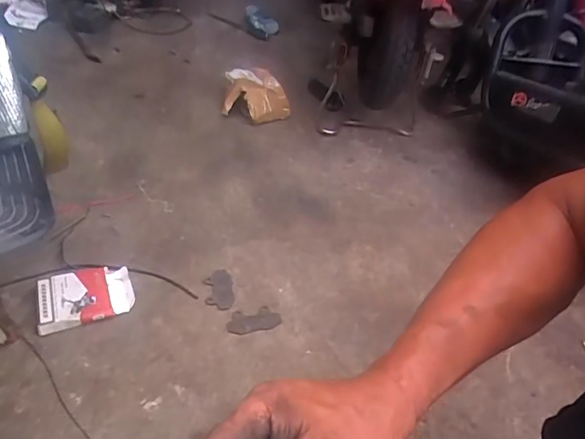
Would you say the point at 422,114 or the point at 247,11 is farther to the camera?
the point at 247,11

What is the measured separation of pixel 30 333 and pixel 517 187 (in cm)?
78.0

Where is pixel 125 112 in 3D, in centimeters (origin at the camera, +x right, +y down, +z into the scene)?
(-40.3, -25.9, 111.7)

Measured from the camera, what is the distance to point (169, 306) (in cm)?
67.1

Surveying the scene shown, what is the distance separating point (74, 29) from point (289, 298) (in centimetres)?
126.9

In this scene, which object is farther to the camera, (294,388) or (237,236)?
(237,236)

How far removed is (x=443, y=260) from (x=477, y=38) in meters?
0.49

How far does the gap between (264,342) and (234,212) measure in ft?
0.96

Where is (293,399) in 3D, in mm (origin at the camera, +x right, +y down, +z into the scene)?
(1, 94, 243)

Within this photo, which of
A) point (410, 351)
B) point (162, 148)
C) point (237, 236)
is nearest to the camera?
point (410, 351)

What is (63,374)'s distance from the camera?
57.1 cm

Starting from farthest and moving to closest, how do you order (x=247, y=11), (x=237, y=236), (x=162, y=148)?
(x=247, y=11) > (x=162, y=148) > (x=237, y=236)

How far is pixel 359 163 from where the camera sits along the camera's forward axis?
0.97m

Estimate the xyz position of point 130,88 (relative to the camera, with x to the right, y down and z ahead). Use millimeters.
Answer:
(-446, -362, 1275)

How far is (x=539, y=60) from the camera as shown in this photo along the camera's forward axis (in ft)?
2.82

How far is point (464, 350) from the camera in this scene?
11.58 inches

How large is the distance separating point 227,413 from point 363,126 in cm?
71.0

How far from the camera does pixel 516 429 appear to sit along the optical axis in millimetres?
554

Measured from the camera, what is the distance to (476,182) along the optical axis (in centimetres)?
86.4

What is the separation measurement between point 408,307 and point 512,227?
374 mm

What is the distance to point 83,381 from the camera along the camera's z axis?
569 millimetres

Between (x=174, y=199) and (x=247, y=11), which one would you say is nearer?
(x=174, y=199)

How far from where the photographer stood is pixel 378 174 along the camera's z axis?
37.34 inches
